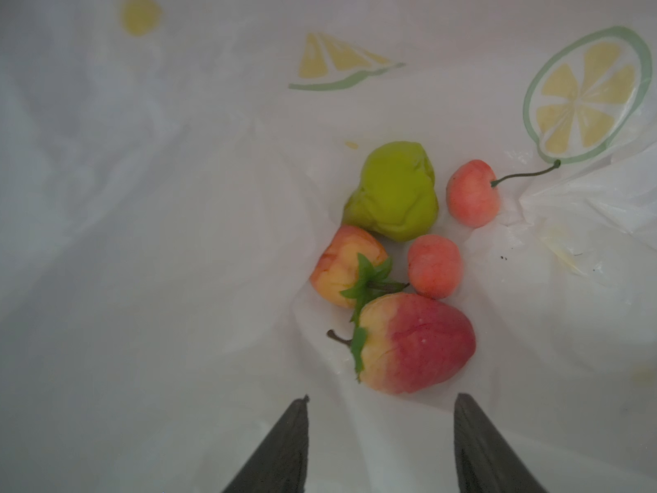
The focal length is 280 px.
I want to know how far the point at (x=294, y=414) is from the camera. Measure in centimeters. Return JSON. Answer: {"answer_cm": 8.3}
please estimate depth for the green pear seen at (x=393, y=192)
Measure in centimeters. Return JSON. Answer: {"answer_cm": 17.6}
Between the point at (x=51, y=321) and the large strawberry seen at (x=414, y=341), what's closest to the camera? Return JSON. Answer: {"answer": "large strawberry seen at (x=414, y=341)"}
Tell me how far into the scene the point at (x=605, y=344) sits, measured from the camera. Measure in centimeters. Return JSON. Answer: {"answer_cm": 15.7}
